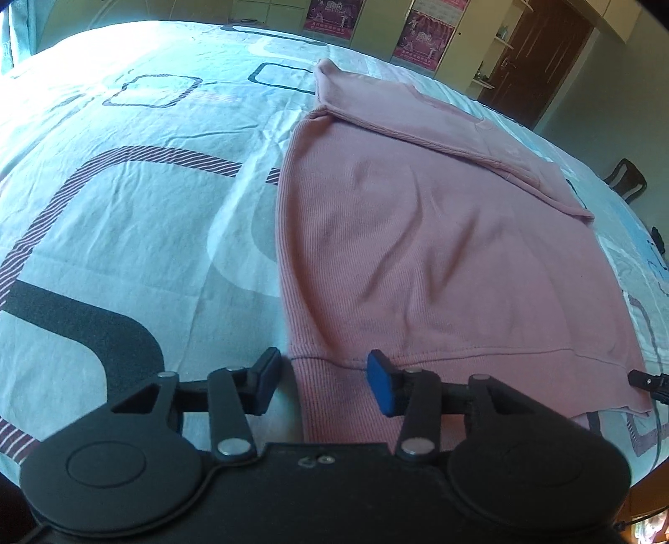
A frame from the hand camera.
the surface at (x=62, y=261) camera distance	14.1 cm.
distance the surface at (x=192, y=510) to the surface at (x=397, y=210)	23.9 cm.
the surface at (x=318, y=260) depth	19.2 cm.
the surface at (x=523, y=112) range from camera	257.7 cm.
